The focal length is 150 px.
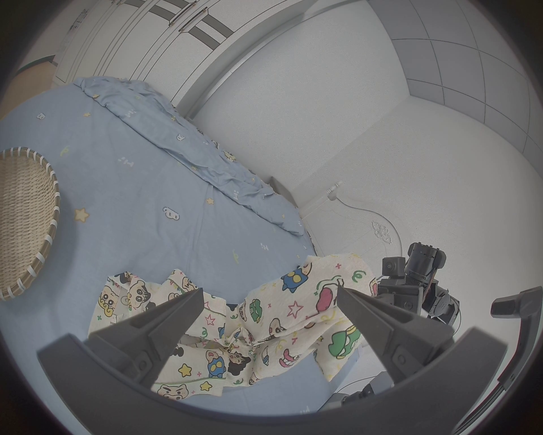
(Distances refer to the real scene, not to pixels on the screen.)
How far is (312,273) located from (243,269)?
1.071ft

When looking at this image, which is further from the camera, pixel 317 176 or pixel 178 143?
pixel 317 176

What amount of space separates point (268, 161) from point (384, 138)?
145.5 cm

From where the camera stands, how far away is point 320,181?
174.2cm

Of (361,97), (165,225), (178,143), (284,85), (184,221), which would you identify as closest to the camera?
(165,225)

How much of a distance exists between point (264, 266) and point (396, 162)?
1.573m

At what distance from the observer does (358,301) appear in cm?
6.5

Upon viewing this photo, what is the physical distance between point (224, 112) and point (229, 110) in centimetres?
4.9

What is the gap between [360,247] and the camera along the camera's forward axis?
1048mm

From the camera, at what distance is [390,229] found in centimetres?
93.9

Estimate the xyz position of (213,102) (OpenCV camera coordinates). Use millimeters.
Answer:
(-570, -1143, 1169)

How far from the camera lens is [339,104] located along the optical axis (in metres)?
1.363

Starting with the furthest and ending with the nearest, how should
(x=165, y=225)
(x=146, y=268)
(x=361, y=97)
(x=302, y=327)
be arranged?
(x=361, y=97) → (x=165, y=225) → (x=146, y=268) → (x=302, y=327)

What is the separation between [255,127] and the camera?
1.439 meters

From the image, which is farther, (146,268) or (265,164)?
(265,164)

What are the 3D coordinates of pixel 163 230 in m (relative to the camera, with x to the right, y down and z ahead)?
(-0.274, 0.032, 0.323)

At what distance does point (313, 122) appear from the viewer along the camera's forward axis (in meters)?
1.490

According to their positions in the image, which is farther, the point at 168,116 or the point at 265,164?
the point at 265,164

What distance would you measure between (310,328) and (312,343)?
21 mm

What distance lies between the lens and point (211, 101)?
115.8 centimetres

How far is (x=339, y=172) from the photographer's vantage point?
1593 millimetres

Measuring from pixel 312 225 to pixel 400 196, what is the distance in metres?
0.875

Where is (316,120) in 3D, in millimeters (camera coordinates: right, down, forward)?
(535, -1129, 1483)
